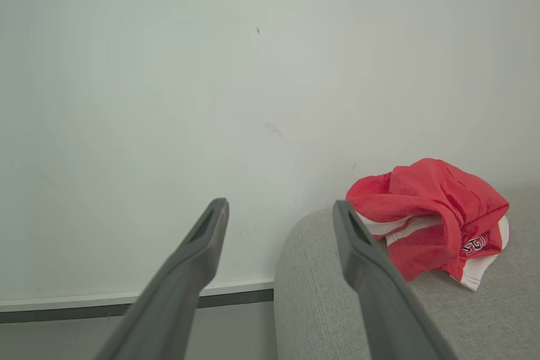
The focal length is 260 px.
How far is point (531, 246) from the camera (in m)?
0.27
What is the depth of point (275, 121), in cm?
49.3
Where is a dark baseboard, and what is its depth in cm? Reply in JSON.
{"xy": [256, 296], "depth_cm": 67.7}
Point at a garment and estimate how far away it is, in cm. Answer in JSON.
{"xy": [428, 206], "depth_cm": 22.9}
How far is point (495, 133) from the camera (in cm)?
55.0
